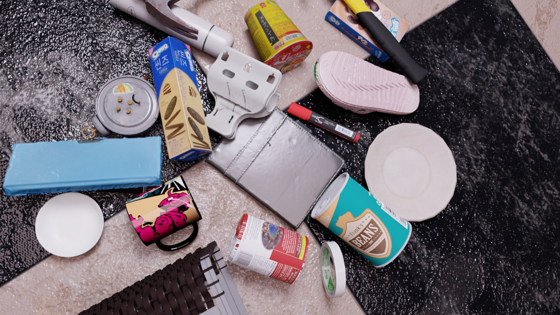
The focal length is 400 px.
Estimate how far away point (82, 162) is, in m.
0.63
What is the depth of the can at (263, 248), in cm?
68.2
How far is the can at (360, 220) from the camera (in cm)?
71.0
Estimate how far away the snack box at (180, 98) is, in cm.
68.5
